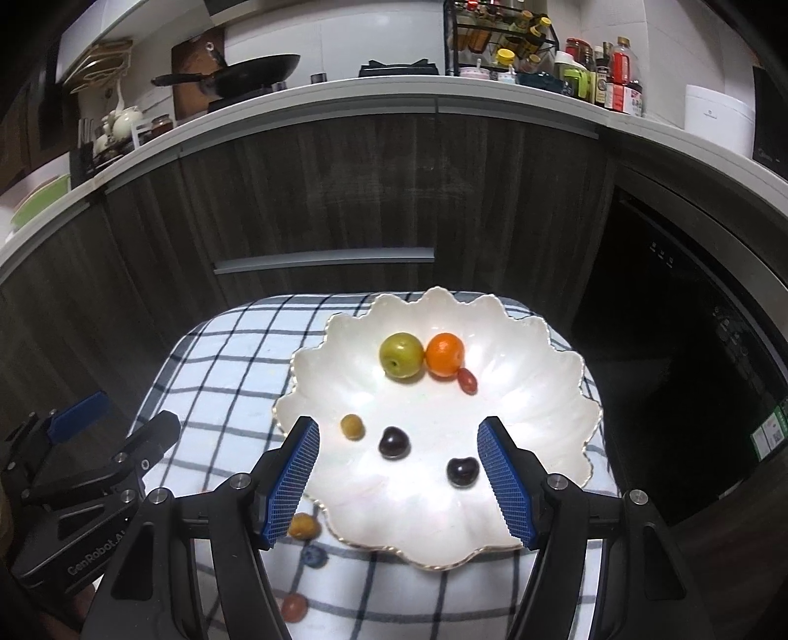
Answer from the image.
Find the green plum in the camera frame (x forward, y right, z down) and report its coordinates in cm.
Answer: [30.6, 0.4, 1.6]
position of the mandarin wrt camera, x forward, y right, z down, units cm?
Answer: [30.8, 4.8, 1.6]
